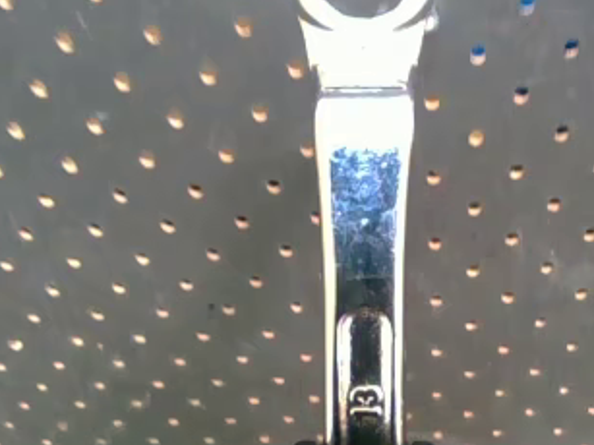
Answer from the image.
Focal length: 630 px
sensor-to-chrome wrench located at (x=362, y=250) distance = 8.1 cm
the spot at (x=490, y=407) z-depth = 25.7 cm
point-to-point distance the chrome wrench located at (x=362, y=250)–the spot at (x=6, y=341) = 22.5 cm
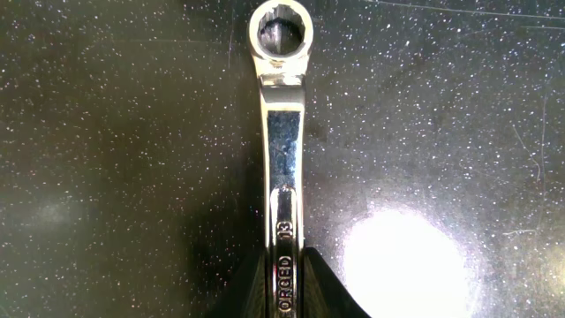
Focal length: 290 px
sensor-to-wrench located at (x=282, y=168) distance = 8.8 cm
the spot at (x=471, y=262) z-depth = 10.5 cm
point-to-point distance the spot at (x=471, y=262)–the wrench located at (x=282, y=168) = 8.1 cm
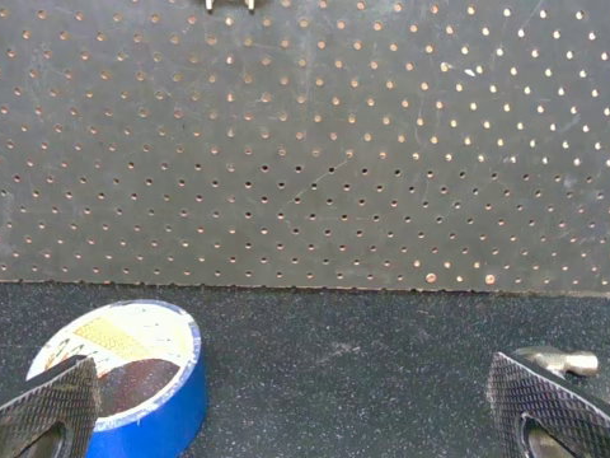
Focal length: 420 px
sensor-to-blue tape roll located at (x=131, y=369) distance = 27.5 cm
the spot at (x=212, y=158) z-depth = 31.5 cm
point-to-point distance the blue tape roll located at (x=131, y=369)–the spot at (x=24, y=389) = 22.2 cm
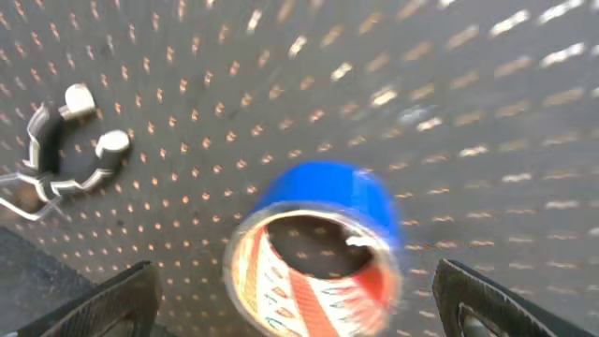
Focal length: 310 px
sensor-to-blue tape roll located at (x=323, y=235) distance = 19.7 cm
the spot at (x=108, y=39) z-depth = 18.6 cm
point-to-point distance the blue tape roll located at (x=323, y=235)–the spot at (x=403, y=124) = 8.5 cm
